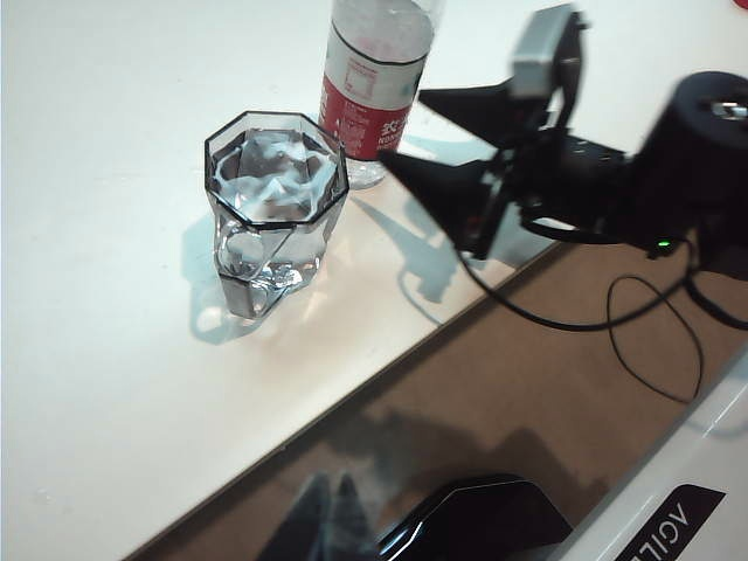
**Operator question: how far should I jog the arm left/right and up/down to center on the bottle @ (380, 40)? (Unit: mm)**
Right 5mm, up 53mm.

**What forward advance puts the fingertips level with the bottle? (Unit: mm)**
270mm.

